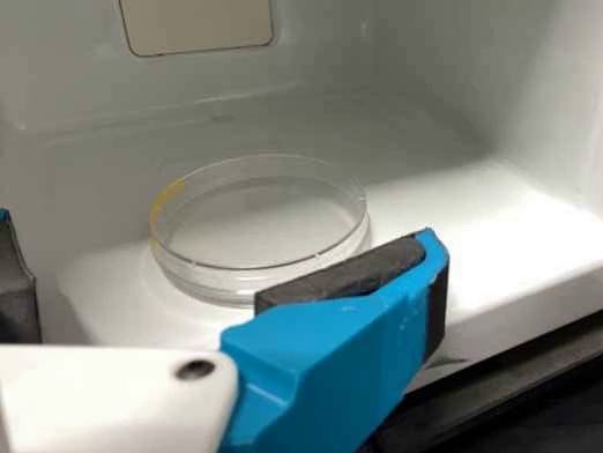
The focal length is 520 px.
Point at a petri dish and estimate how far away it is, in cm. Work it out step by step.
Location: (245, 224)
Edge pixels: (162, 267), (347, 176)
Apparent size = sqrt((347 - 162)**2 + (267 - 176)**2) = 206 px
Real size ~ 10.1 cm
Distance from the camera = focal length * real size / apparent size = 520 * 10.1 / 206 = 25.5 cm
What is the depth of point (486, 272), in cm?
23.2
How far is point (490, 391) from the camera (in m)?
0.232
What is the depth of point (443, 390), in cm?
23.1
